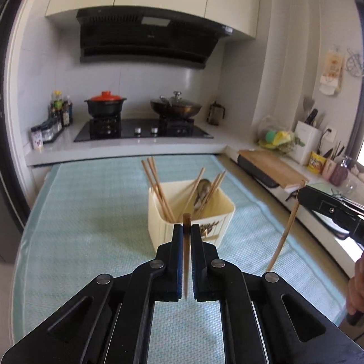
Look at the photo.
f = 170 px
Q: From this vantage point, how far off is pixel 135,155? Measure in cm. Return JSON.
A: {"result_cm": 74.8}
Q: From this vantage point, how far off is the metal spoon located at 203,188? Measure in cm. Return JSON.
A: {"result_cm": 41.4}
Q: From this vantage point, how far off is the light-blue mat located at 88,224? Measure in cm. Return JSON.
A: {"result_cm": 39.9}
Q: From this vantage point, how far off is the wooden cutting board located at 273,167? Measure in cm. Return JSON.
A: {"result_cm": 67.6}
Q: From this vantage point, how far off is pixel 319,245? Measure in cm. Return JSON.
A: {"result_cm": 41.5}
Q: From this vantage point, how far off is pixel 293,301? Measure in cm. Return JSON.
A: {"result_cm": 4.5}
